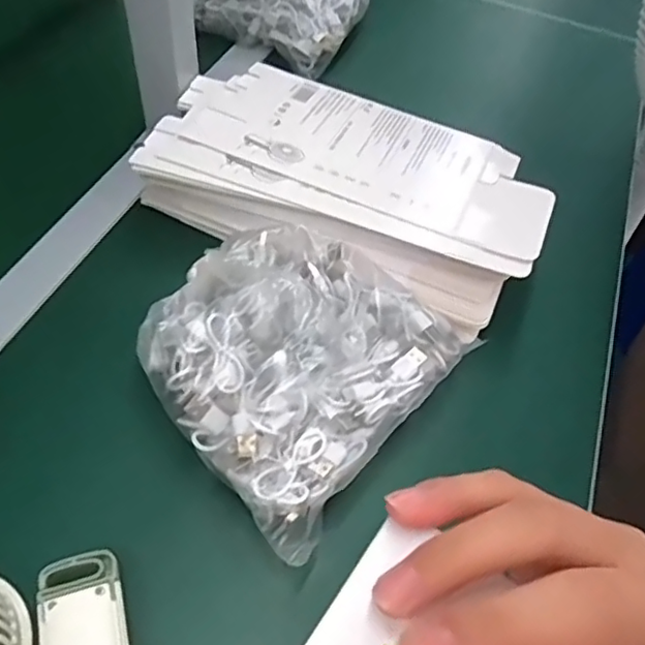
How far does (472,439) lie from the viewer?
0.435m

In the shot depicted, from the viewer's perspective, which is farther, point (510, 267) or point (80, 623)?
point (510, 267)

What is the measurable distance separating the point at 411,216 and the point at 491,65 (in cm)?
51.2

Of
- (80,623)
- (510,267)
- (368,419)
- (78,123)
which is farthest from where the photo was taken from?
(78,123)

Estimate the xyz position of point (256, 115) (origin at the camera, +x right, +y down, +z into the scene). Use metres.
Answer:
(-0.054, -0.171, 0.521)

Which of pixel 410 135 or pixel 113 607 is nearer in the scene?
pixel 113 607

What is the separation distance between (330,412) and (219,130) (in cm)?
25.7

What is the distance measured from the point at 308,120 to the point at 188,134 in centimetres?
10.2

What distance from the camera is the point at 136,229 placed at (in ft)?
1.656

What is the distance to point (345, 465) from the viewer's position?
367 mm

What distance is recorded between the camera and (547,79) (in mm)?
825

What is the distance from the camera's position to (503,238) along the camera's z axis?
45.1cm

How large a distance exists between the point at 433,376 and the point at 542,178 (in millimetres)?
622

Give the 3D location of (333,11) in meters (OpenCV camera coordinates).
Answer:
(0.011, -0.321, 0.652)

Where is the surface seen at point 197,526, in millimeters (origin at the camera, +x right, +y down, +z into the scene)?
(-77, 126, 388)

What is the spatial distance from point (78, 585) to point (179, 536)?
0.075 m

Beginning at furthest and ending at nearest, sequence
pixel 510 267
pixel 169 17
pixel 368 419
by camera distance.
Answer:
pixel 169 17 > pixel 510 267 > pixel 368 419

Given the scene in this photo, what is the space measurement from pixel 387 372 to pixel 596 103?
0.599 meters

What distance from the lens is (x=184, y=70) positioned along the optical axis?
53.4cm

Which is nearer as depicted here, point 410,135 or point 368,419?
point 368,419

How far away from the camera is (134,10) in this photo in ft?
1.592

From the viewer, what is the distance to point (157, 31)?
49.3cm

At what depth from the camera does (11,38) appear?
0.737 metres
